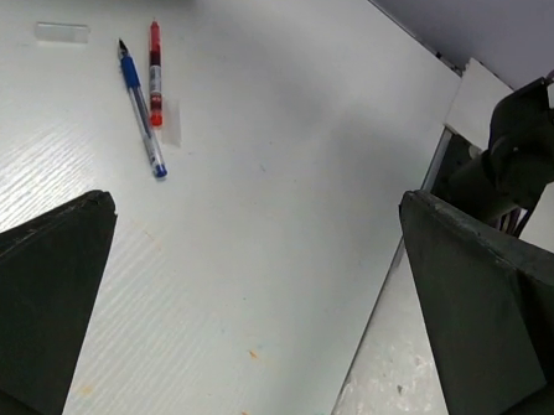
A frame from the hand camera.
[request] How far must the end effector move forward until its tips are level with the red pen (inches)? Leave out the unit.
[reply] 7.0
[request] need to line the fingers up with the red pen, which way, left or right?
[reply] left
